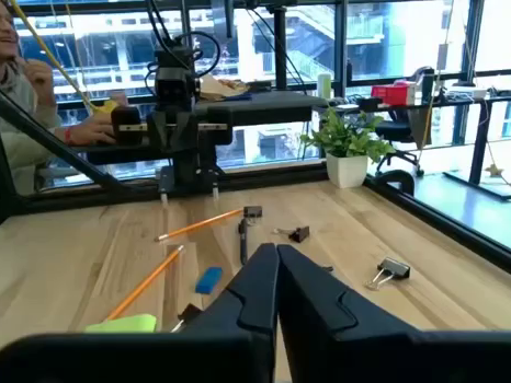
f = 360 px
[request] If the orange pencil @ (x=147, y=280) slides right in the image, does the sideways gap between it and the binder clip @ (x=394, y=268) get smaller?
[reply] Yes.
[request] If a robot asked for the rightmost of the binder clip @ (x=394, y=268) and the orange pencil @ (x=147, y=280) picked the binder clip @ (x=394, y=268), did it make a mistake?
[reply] No.
